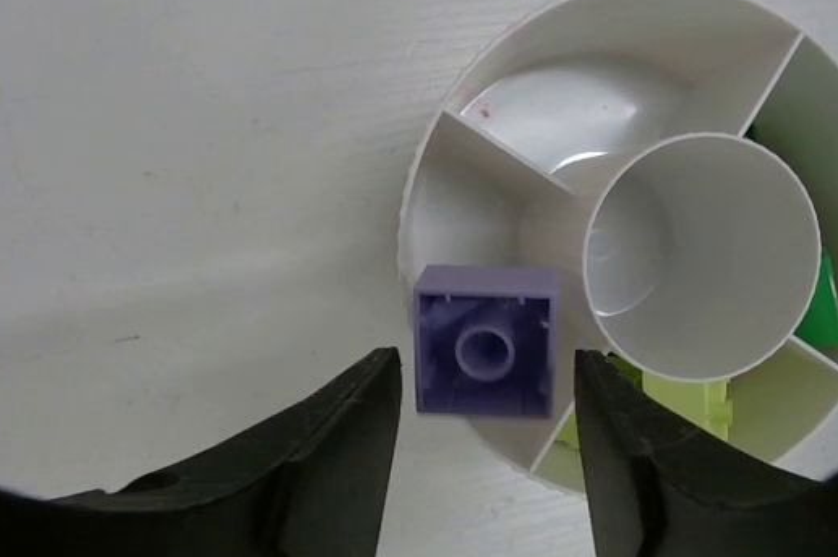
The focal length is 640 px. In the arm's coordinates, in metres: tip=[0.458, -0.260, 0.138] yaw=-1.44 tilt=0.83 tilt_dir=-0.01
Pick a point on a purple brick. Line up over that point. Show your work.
Purple brick: at (487, 340)
Going straight down, the gripper lands at: (483, 363)
Error right in the image ≈ -0.001 m
Error up in the image ≈ 0.006 m
Image right, in the arm's axes = (cos(yaw), sin(yaw)) = (cos(-1.44), sin(-1.44)) = (0.130, -0.991)
Image up, in the arm's axes = (-sin(yaw), cos(yaw)) = (0.991, 0.130)
Move = error right · image right + error up · image up = -0.001 · (0.130, -0.991) + 0.006 · (0.991, 0.130) = (0.006, 0.002) m
Goal = tip + move = (0.458, -0.260) + (0.006, 0.002) = (0.464, -0.258) m
Length of the move = √(0.006² + 0.002²) = 0.006 m
Lined up to begin with (within 0.02 m)? 0.006 < 0.02, so yes
